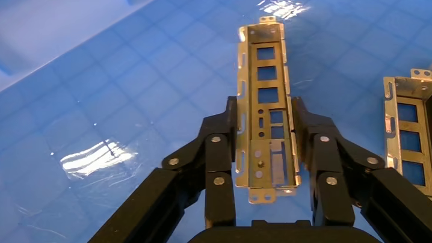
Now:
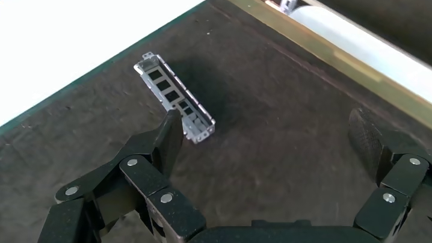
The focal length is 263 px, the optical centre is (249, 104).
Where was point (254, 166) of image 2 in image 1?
out of view
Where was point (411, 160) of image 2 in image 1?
on the gripper
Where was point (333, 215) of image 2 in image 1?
out of view
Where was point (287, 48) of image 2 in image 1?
out of view
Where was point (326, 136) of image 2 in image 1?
out of view
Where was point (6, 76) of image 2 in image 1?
out of view
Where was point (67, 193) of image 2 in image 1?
on the gripper
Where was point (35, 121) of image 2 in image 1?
out of view
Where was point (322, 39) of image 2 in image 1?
out of view
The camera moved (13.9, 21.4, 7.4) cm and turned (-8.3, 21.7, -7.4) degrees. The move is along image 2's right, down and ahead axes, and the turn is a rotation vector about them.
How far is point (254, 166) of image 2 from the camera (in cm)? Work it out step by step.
In image 1: out of view, so can't triangulate
Estimated depth ≈ 31.4 cm
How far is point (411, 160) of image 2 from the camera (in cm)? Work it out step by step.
In image 1: it moves with the camera, so can't triangulate
Estimated depth ≈ 10.5 cm
